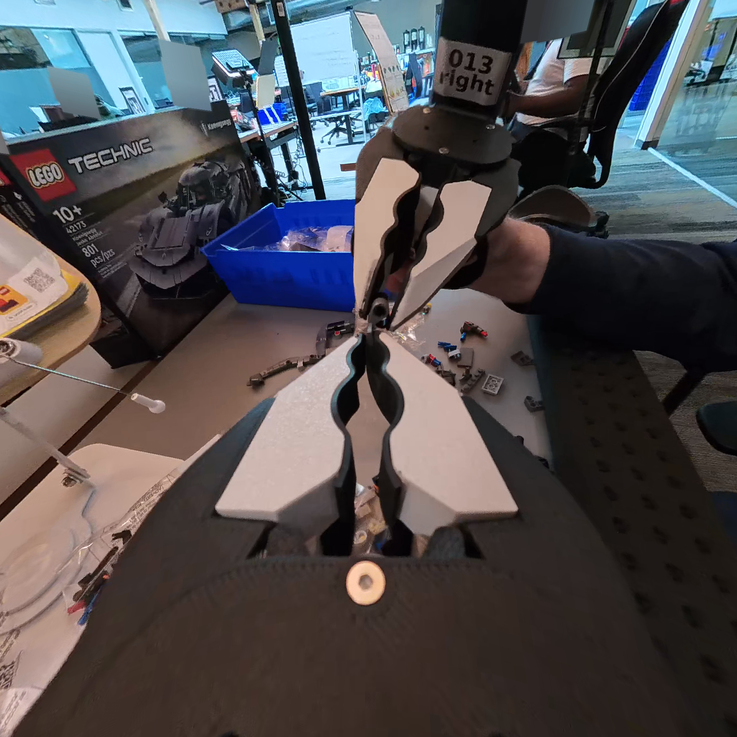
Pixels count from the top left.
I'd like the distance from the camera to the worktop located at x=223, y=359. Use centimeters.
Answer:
Roughly 44.0cm.
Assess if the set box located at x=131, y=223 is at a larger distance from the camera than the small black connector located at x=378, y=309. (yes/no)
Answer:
yes
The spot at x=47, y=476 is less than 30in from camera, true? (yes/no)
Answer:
yes
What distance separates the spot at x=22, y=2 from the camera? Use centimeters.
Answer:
Around 422.3cm.
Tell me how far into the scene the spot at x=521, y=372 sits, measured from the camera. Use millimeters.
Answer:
Depth: 345mm.
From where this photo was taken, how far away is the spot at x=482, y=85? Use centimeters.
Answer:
It's roughly 17.8cm from the lens.
